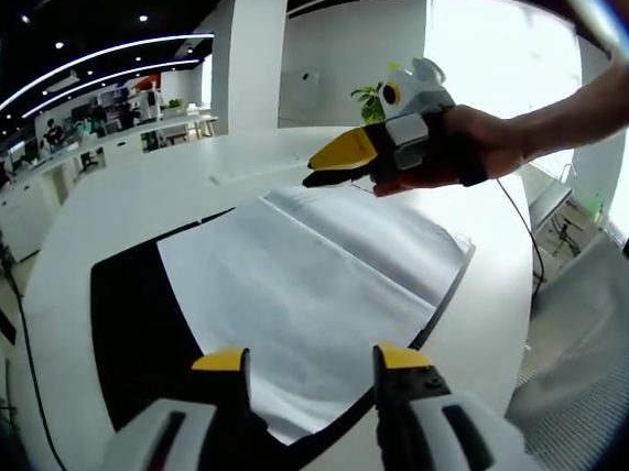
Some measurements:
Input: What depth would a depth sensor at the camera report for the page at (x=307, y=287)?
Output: 0.7 feet.
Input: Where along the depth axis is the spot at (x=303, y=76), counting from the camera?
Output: 9.1 feet.
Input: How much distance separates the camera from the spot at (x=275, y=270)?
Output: 0.8 feet.
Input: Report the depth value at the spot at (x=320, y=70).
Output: 8.7 feet.
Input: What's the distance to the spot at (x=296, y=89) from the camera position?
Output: 9.6 feet.
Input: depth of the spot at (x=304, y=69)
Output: 9.2 feet.
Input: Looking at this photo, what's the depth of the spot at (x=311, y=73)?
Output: 8.8 feet.
